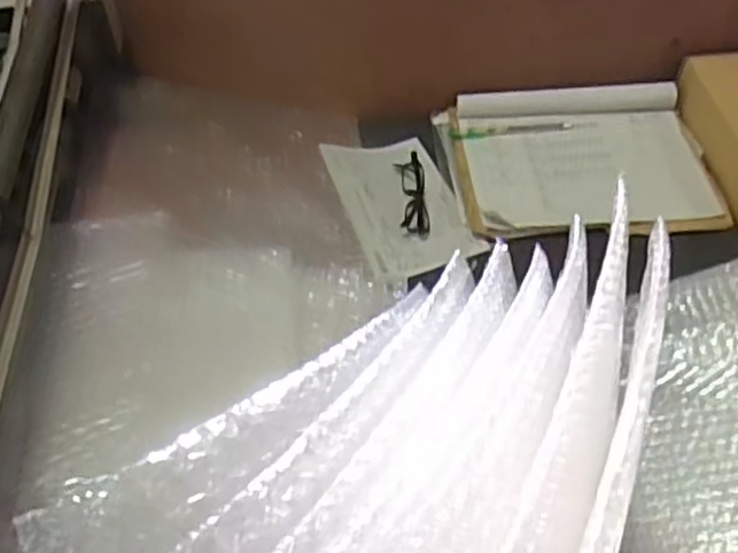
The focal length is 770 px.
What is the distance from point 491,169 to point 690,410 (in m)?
0.390

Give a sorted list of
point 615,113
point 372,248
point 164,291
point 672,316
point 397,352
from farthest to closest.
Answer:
1. point 615,113
2. point 372,248
3. point 672,316
4. point 164,291
5. point 397,352

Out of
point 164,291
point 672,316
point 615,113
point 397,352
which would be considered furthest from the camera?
point 615,113

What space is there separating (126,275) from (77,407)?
12.6 centimetres

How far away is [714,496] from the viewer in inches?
23.69

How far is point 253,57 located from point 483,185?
319 mm

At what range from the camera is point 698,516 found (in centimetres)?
59.7

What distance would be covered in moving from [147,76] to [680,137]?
25.65 inches

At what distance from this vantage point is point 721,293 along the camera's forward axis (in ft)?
2.464

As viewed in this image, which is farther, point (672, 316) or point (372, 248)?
point (372, 248)

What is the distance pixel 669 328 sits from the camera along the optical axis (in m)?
0.739

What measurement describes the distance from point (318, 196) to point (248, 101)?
0.162 m

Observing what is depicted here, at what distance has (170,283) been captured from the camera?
2.122 feet

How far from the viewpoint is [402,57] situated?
998 millimetres

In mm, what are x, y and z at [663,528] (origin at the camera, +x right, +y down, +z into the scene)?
(232, 198, 603)

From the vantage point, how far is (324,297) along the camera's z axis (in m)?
0.708

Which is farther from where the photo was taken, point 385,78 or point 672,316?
point 385,78

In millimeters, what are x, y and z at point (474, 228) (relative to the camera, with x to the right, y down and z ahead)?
(121, -54, 880)

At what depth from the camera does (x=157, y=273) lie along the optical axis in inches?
25.42

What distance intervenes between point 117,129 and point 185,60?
0.394 ft

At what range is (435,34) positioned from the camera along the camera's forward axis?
99.9cm

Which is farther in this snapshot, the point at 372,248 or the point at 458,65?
the point at 458,65

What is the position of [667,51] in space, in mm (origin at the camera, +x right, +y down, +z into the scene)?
(389, -294, 1000)
